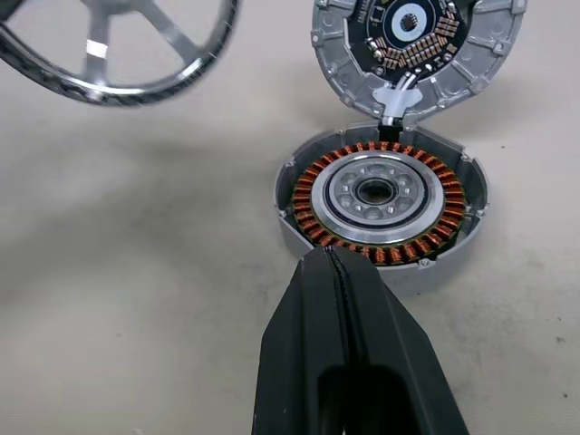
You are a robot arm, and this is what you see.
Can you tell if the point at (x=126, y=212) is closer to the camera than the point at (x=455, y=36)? no
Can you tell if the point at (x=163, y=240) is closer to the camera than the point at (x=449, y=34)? no
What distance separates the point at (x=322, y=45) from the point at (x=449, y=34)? 5.9 cm
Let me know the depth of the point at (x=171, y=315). 16.3 cm
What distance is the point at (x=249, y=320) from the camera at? 15.6 cm
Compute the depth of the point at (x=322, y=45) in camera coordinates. 17.7 cm
